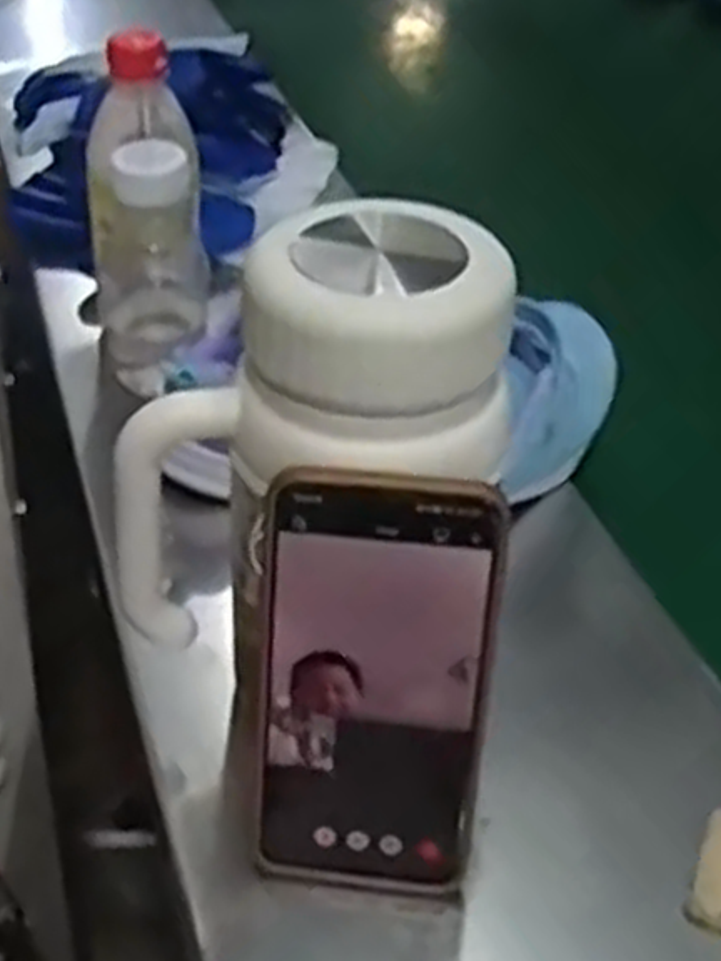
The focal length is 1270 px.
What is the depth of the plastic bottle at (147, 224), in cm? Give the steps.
Edges: (125, 28), (160, 369)
True size across the view ≈ 18.4 cm
Size in pixels = √((160 − 125)² + (369 − 28)²) = 343 px
Distance from the camera = focal length × true size ÷ size in pixels = 1270 × 18.4 ÷ 343 = 68.1 cm
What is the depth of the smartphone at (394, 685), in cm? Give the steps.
Edges: (389, 478), (357, 886)
True size across the view ≈ 13.9 cm
Size in pixels = √((389 − 357)² + (886 − 478)²) = 409 px
Distance from the camera = focal length × true size ÷ size in pixels = 1270 × 13.9 ÷ 409 = 43.2 cm
